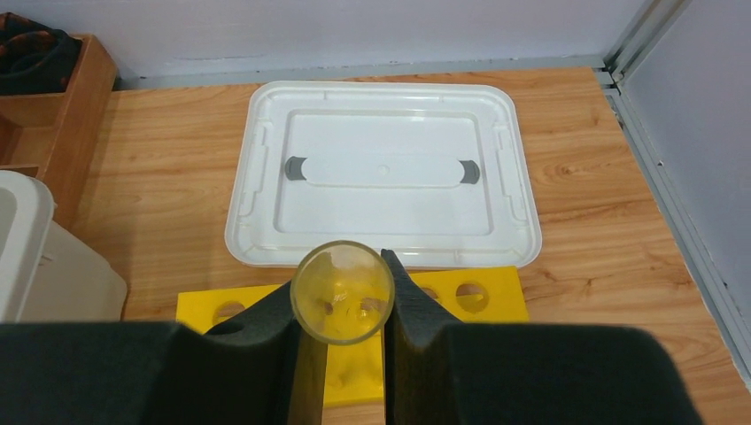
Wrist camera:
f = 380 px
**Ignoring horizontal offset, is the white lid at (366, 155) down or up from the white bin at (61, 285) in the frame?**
Up

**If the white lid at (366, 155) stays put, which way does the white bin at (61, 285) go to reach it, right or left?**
Right

